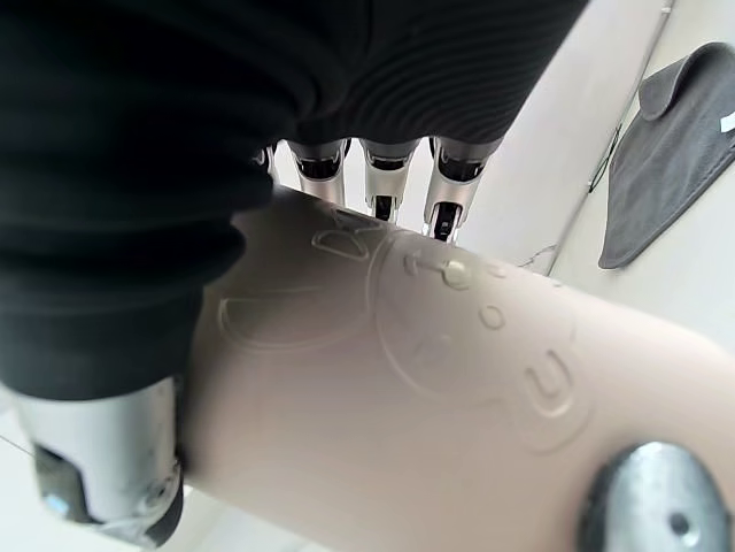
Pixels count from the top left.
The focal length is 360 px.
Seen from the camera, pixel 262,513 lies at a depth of 8.4 cm.
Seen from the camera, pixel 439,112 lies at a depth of 8.1 cm.
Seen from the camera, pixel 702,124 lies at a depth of 35.0 cm.
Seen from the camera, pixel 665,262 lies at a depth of 35.4 cm.
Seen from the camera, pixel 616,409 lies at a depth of 7.9 cm.
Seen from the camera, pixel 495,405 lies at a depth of 8.1 cm.
